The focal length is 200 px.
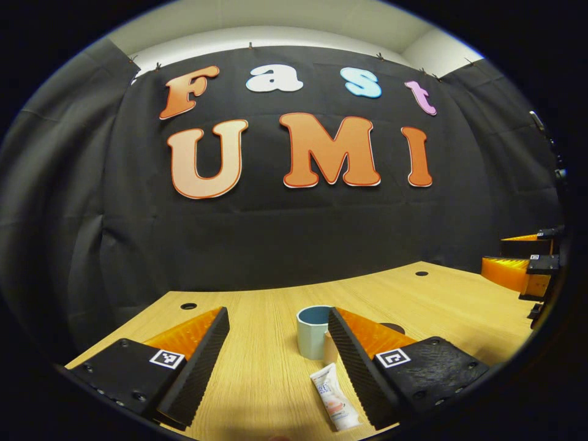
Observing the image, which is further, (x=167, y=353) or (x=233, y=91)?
(x=233, y=91)

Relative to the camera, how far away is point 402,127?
0.722 meters

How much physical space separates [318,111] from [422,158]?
0.532 m

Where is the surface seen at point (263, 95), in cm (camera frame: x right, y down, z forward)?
(-11.0, -59.9, 66.5)

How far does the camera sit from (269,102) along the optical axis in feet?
2.194

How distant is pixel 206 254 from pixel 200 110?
0.687 meters

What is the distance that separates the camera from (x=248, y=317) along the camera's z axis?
1.522ft

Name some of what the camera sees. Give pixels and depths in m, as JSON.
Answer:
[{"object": "light wood-grain bench", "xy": [274, 367], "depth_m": 0.247}]

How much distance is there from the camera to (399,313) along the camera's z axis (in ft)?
1.232

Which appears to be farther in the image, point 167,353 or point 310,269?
point 310,269

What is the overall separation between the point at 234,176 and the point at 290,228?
29.6 centimetres

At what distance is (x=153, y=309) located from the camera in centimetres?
46.7

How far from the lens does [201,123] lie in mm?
644

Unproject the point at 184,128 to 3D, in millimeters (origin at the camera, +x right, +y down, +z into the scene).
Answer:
(-440, -442, 637)

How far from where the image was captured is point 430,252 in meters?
0.766

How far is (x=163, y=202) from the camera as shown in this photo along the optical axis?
0.649m

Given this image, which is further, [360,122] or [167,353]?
[360,122]

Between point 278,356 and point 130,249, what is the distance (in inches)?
29.23
